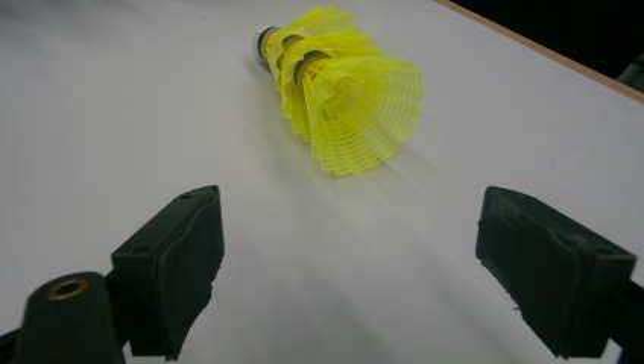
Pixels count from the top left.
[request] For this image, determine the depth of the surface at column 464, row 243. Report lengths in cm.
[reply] 16.0 cm
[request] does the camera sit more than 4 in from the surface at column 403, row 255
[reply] yes
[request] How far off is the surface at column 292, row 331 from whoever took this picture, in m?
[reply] 0.119 m
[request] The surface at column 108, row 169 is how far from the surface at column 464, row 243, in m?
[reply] 0.174 m
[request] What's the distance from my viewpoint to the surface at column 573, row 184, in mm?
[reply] 205 mm
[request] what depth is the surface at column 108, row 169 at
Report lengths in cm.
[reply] 15.5 cm
